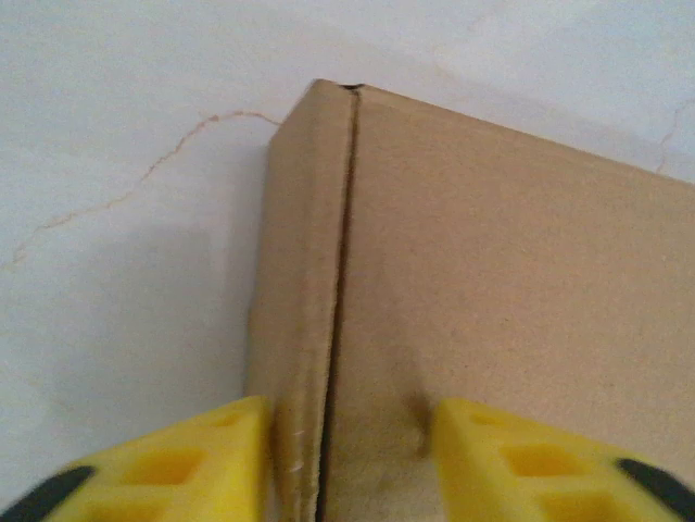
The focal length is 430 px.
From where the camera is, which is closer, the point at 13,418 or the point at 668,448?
the point at 13,418

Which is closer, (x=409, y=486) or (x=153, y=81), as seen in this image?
(x=409, y=486)

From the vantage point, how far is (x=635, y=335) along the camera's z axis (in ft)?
0.422

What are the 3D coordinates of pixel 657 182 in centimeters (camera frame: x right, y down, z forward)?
(9.8, -2.5, 13.4)

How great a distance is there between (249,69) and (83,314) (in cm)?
8.5

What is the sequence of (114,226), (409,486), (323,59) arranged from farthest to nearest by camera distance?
(323,59) → (114,226) → (409,486)

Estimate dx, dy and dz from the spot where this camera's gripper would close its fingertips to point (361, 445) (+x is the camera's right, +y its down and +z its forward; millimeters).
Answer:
(1, 4, -4)

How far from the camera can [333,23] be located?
0.463 feet

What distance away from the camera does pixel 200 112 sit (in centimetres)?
12.4

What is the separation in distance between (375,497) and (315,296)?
45 mm

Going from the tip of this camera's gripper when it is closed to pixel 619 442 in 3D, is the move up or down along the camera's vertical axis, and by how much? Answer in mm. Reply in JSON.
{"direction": "down", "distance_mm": 19}

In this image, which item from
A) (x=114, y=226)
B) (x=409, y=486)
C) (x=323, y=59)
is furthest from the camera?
(x=323, y=59)

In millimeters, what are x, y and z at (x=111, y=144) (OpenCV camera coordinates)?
(-64, -31, 114)

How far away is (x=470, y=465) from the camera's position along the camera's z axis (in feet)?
0.222

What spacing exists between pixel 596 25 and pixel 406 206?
169 millimetres

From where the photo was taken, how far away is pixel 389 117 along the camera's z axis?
0.096 m

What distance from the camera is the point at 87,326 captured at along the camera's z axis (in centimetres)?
11.2

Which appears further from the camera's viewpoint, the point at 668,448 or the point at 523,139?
the point at 668,448

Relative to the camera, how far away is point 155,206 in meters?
0.119

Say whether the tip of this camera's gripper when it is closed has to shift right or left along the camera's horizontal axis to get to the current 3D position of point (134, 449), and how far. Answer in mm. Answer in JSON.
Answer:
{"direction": "left", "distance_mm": 36}

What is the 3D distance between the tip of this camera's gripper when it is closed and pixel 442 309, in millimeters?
32

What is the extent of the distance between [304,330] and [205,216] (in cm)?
5.7

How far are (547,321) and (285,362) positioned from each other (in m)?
0.071

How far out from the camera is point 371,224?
0.305ft

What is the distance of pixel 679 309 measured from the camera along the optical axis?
0.138 m

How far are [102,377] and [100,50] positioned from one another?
0.287 feet

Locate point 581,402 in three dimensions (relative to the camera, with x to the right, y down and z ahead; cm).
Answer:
(6.5, 4.0, 11.8)
